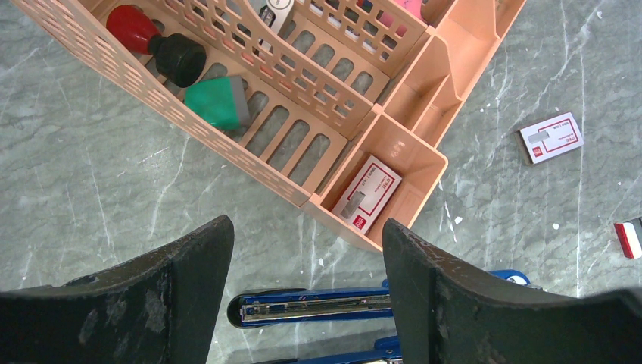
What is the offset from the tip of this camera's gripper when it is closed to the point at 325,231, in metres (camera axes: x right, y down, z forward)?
(0.011, 0.027, 0.158)

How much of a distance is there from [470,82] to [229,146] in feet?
0.75

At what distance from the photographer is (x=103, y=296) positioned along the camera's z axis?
61mm

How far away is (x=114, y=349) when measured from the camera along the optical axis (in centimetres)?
6.4

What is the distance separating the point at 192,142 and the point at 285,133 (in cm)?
8.6

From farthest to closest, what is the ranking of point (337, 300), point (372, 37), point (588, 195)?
point (588, 195)
point (372, 37)
point (337, 300)

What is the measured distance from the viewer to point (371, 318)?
303mm

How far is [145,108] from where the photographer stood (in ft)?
0.98

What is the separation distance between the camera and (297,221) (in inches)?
12.01

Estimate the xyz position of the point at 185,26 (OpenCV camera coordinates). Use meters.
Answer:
(-0.126, -0.146, 0.303)

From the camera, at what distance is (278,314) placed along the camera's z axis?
0.27 meters

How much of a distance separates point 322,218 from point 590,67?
373 mm

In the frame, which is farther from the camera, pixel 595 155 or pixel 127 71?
pixel 595 155

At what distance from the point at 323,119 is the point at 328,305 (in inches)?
6.56

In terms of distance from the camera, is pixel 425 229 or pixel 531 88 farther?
pixel 531 88

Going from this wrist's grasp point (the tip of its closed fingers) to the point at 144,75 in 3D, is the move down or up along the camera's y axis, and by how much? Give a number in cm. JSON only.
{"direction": "up", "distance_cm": 8.1}

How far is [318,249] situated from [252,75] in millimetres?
176

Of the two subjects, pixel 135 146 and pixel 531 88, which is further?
pixel 531 88

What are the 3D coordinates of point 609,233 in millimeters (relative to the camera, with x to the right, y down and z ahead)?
(315, 54, 352)

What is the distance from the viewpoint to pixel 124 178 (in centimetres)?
28.8

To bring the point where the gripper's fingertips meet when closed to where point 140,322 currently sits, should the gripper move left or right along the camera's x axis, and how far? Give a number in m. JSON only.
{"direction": "left", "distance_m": 0.034}

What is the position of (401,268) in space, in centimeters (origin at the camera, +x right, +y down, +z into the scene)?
(2.8, 2.9, 11.2)

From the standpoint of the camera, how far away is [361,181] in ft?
0.99

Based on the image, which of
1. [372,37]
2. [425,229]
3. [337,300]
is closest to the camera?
[337,300]

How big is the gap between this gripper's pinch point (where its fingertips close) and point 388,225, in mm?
37

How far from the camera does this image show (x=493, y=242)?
0.33 meters

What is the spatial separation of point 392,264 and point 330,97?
170 millimetres
